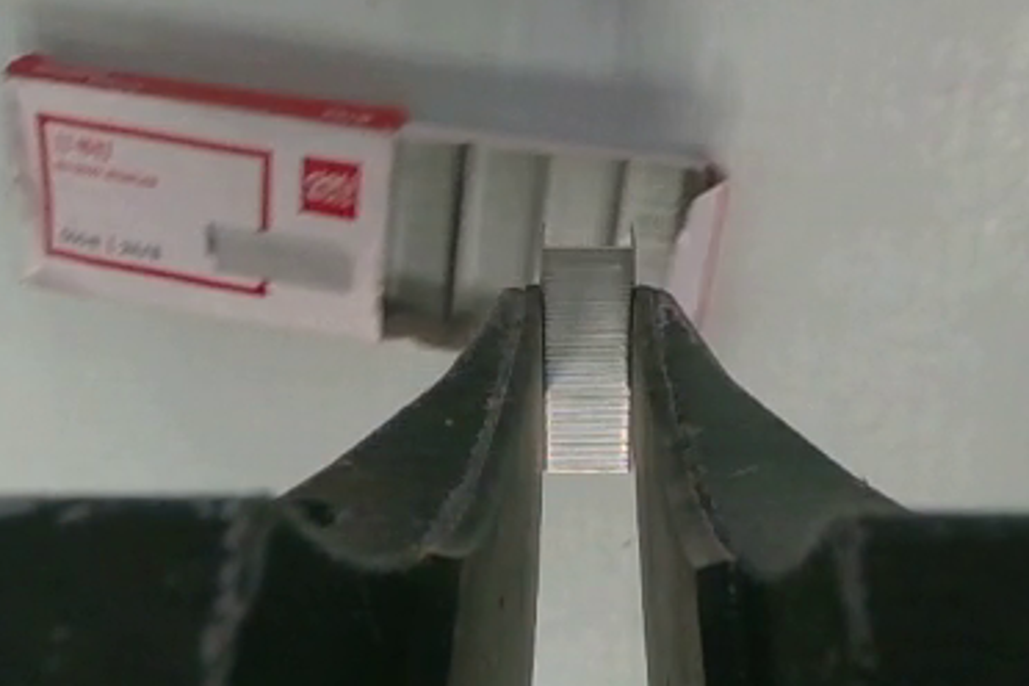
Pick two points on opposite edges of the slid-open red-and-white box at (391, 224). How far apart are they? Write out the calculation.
True size ≈ 12.3 cm
Edge pixels: (14, 169), (712, 272)
Size in pixels = sqrt((712 - 14)^2 + (272 - 169)^2) = 706 px
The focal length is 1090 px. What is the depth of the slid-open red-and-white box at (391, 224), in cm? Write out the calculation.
Depth = focal length * true size / size in pixels = 1090 * 12.3 / 706 = 19.0 cm
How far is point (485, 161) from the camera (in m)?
0.180
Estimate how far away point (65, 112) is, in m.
0.182
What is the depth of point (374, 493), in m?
0.080
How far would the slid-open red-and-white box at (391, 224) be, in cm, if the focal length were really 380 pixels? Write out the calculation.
Depth = focal length * true size / size in pixels = 380 * 12.3 / 706 = 6.6 cm
